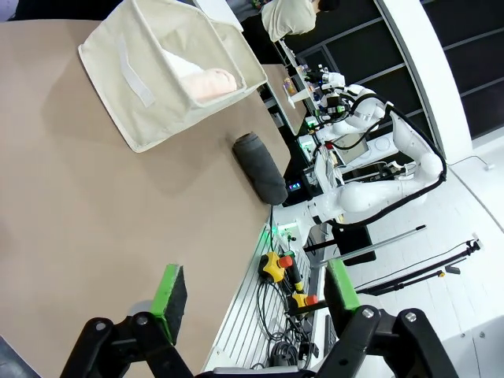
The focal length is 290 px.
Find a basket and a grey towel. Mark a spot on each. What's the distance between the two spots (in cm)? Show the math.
Basket: at (161, 70), depth ≈ 34.9 cm
Grey towel: at (262, 168), depth ≈ 72.8 cm
Gap across the image ≈ 18.1 cm
Depth gap = 72.8 - 34.9 = 37.9 cm
Straight-line distance = √(gap across the image² + depth gap²) = √(18.1² + 37.9²) = 42.0 cm
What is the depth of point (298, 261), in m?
1.235
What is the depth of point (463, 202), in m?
2.853
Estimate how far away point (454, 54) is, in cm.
317.0
